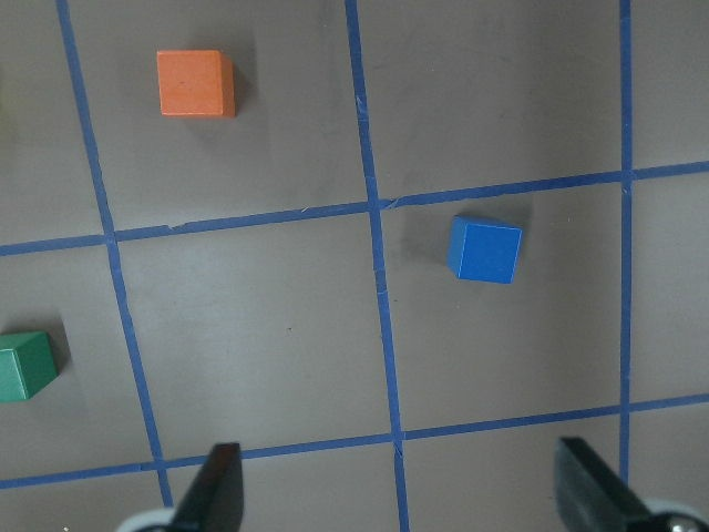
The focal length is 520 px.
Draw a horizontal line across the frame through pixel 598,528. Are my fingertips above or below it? The fingertips appear above pixel 598,528 in the frame.
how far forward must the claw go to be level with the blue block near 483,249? That'd be 29.1 centimeters.
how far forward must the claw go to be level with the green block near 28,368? That'd be 29.7 centimeters.
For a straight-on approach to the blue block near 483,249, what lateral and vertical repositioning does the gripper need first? 9.6 centimeters to the right and 4.0 centimeters up in the end effector's frame.
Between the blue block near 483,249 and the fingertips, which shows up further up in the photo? The blue block near 483,249 is further up in the photo.
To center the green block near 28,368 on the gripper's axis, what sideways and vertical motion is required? The in-plane displacement from the gripper axis to the green block near 28,368 amounts to 31.0 centimeters to the left and 6.8 centimeters down.
